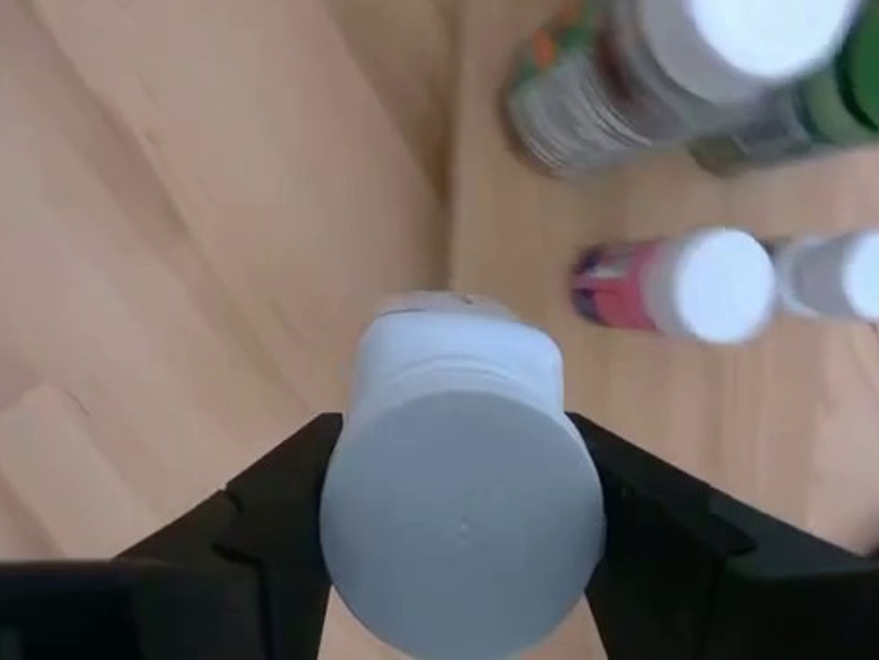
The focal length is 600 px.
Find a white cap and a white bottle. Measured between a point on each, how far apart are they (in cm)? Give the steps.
White cap: pixel (735, 46), depth ≈ 14.5 cm
White bottle: pixel (845, 274), depth ≈ 21.5 cm
Gap across the image ≈ 9.4 cm
Depth gap = 21.5 - 14.5 = 7.0 cm
Total distance = √(gap across the image² + depth gap²) = √(9.4² + 7.0²) = 11.7 cm
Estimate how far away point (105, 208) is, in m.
0.27
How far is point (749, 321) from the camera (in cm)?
19.7
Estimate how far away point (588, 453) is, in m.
0.08
